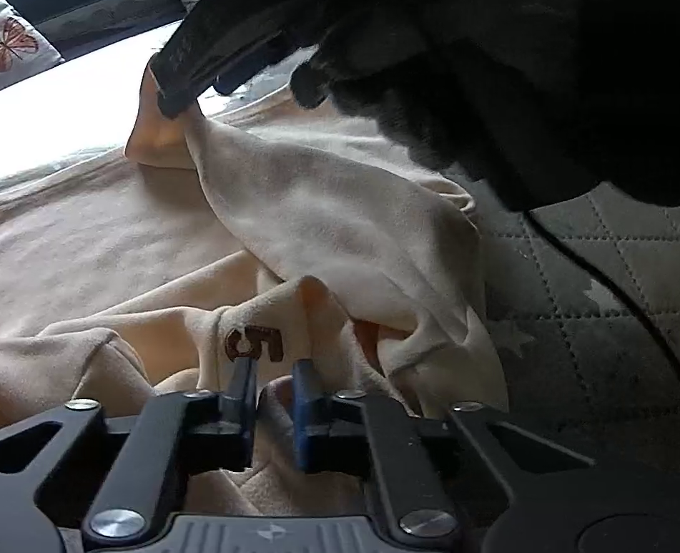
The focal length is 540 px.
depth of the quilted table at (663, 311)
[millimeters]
The z-distance from the camera to the quilted table at (663, 311) is 232 mm.
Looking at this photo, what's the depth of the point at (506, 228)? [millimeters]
The distance from the camera to the point at (506, 228) is 277 mm.
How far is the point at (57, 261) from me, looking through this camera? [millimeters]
The depth of the point at (57, 261) is 254 mm.
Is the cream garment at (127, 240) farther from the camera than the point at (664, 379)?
yep
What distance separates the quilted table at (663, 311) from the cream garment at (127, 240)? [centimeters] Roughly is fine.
Between the quilted table at (663, 311) and the cream garment at (127, 240), the distance is 28 cm.
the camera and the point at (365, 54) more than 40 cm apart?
nope
